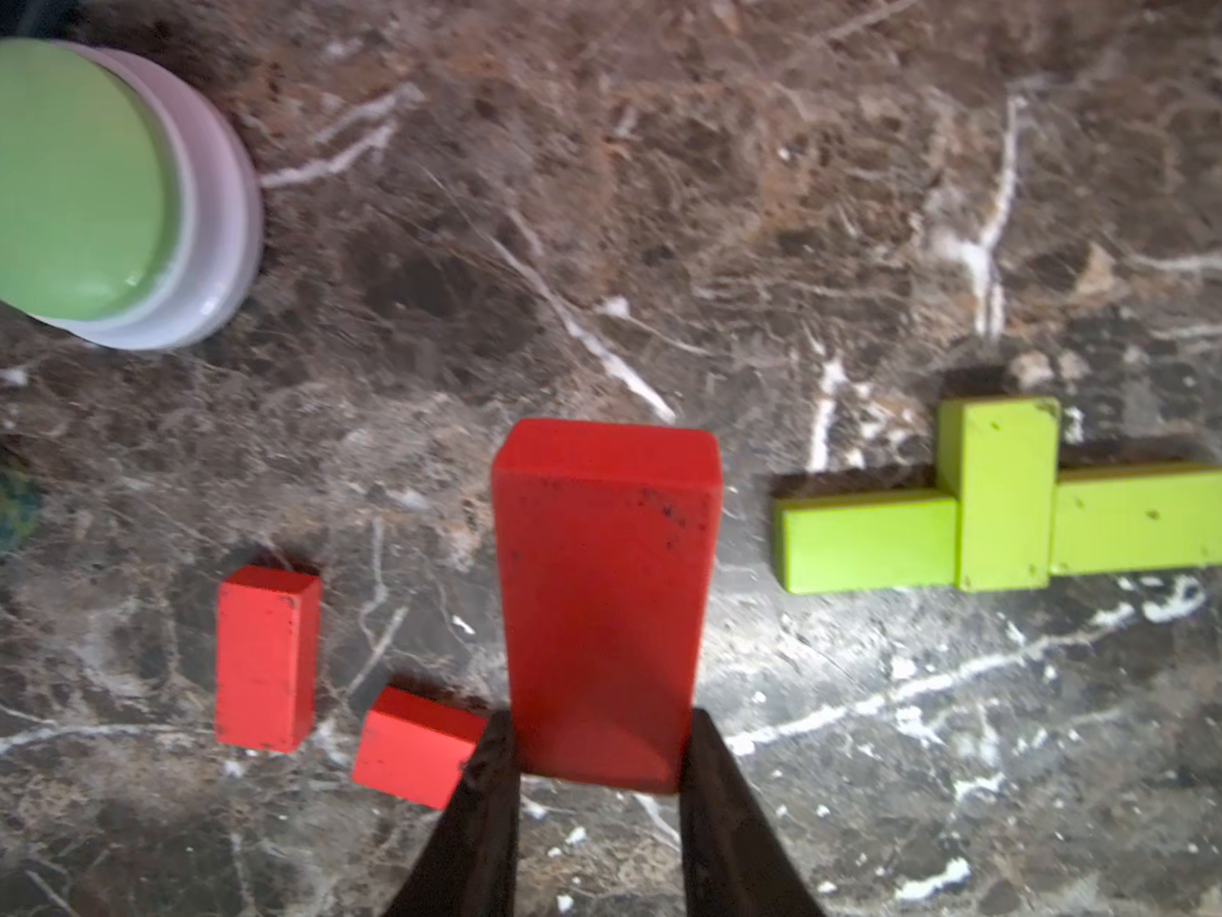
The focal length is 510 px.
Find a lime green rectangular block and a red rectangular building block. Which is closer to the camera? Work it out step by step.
Lime green rectangular block: pixel (997, 434), depth ≈ 16.6 cm
Red rectangular building block: pixel (421, 737), depth ≈ 18.9 cm
Compare the depths: 16.6 < 18.9
Closer: lime green rectangular block
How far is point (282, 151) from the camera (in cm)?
17.3
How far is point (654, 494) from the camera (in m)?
0.06
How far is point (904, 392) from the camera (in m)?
0.18
